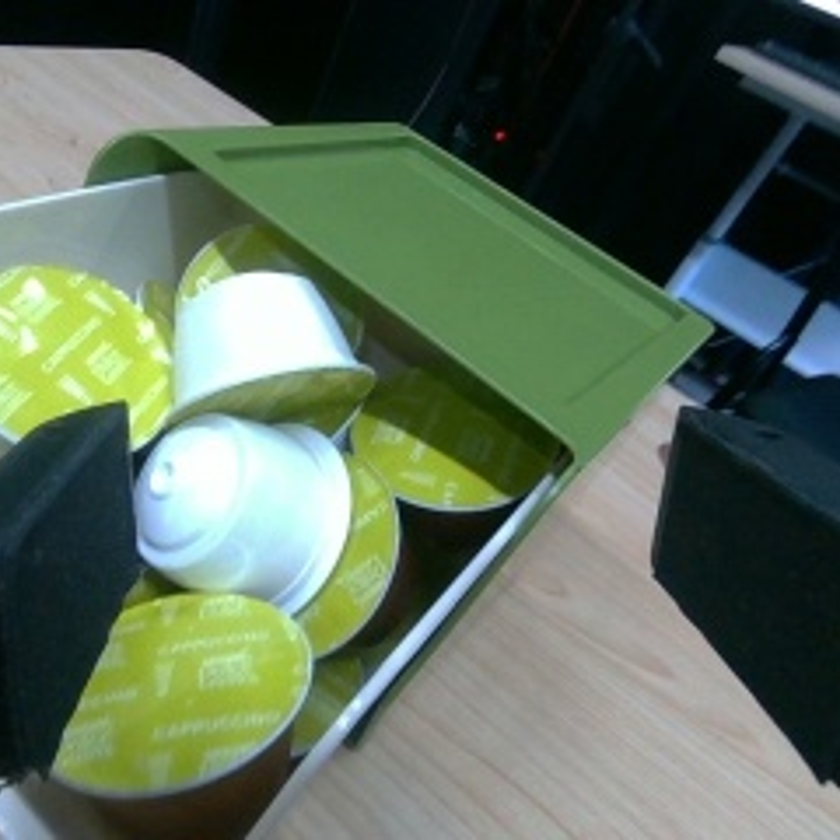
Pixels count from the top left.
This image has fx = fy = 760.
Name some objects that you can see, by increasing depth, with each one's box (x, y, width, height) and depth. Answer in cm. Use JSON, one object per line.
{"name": "green plastic lid", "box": [52, 595, 260, 203], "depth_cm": 14.1}
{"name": "green plastic lid", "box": [298, 455, 104, 203], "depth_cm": 17.3}
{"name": "green plastic lid", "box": [168, 364, 206, 74], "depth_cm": 18.6}
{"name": "green plastic lid", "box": [350, 368, 203, 143], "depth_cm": 19.2}
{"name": "green plastic lid", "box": [88, 122, 622, 344], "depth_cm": 20.6}
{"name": "green plastic lid", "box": [175, 224, 189, 126], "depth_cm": 21.3}
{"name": "green plastic lid", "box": [136, 280, 39, 77], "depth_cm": 21.8}

